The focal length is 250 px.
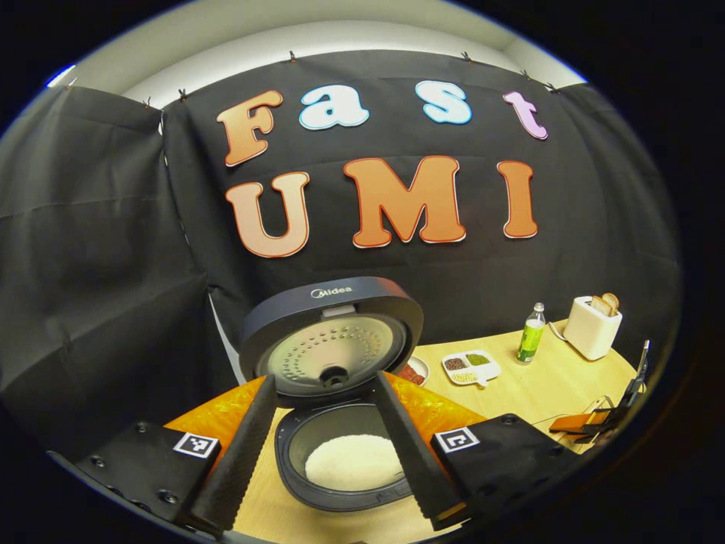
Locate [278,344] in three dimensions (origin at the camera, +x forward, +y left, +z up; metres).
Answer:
(0.236, 0.088, -0.089)

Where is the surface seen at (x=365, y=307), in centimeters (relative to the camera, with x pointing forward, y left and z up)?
(23.4, -0.3, -4.0)

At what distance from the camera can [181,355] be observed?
0.63 m

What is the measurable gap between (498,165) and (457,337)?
0.67m

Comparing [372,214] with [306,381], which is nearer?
[306,381]

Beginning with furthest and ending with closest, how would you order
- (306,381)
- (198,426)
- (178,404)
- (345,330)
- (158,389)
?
(178,404), (158,389), (306,381), (345,330), (198,426)

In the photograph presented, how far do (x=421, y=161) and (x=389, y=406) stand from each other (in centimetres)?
73.6

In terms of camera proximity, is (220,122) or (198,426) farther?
(220,122)

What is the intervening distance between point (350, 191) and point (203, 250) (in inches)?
25.65

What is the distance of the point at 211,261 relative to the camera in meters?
0.85

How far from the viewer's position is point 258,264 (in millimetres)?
833

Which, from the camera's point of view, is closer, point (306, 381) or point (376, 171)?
point (306, 381)

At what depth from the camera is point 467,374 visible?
22.32 inches

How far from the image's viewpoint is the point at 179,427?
5.9 cm

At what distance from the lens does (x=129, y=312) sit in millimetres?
443

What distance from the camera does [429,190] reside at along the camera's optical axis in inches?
26.71

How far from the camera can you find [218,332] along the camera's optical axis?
35.36 inches

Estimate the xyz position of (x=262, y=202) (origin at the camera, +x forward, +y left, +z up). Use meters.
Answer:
(0.759, 0.341, 0.282)

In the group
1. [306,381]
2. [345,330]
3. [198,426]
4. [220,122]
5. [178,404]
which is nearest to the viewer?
[198,426]

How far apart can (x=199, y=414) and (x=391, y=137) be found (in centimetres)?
81.9

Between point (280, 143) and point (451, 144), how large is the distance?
575 millimetres

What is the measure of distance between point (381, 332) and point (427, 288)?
49.9 cm

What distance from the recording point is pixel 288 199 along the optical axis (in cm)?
73.8
